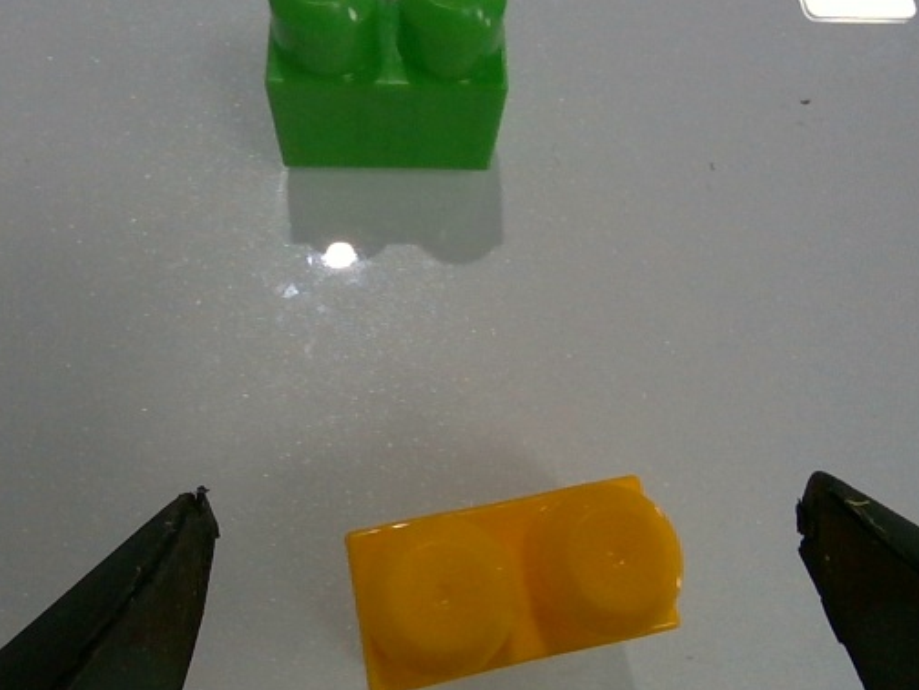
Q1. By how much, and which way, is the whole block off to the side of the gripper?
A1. right: 0.9 centimeters

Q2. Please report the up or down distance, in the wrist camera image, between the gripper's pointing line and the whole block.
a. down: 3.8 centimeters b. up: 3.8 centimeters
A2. a.

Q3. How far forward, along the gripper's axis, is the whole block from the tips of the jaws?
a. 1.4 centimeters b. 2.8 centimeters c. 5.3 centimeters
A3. a.

